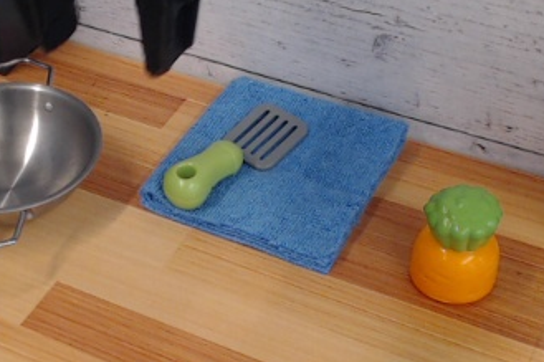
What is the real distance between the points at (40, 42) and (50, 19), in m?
0.01
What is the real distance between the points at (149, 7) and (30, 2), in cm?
5.9
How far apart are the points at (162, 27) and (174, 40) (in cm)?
0.9
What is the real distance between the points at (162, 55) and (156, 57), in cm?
0.4
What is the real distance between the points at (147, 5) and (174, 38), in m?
0.02
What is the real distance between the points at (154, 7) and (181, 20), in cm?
2.8
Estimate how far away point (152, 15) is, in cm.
38.3
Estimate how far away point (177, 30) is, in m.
0.41
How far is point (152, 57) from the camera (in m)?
0.40
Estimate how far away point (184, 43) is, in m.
0.41
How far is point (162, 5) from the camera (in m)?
0.38
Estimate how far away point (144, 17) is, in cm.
38.6
